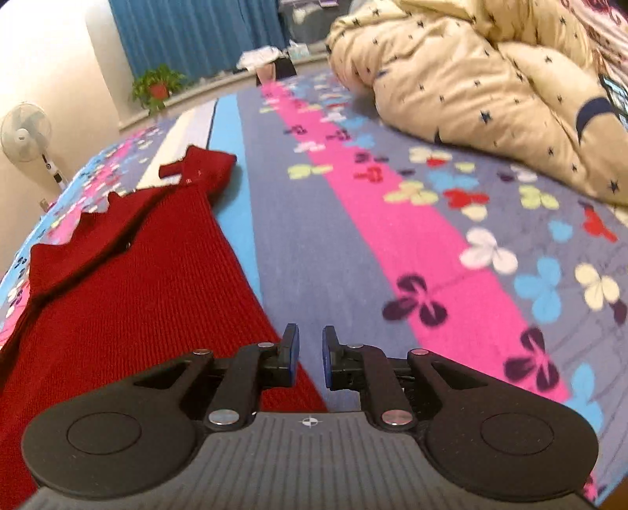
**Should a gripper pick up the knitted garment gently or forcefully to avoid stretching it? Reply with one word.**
Gently

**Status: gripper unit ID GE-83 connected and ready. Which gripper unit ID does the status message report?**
Unit ID GE-83

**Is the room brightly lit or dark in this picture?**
The room is brightly lit.

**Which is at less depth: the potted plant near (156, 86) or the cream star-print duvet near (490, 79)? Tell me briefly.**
The cream star-print duvet.

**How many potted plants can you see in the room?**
There is one potted plant.

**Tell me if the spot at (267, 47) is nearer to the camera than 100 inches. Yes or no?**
yes

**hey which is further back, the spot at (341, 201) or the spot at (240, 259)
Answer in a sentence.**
The spot at (341, 201), it's more distant.

